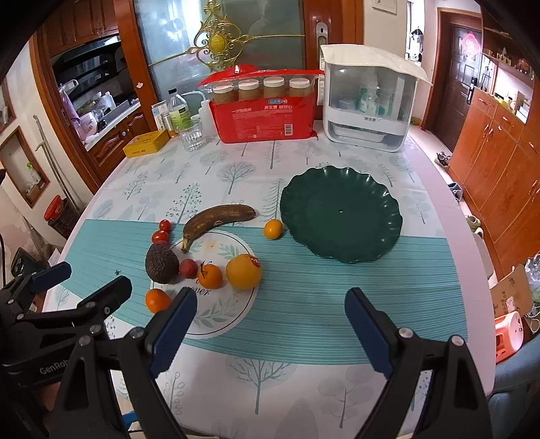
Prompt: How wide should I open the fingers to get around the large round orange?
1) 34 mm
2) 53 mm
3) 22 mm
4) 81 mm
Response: 2)

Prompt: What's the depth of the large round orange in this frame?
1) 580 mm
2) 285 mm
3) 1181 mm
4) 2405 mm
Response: 2)

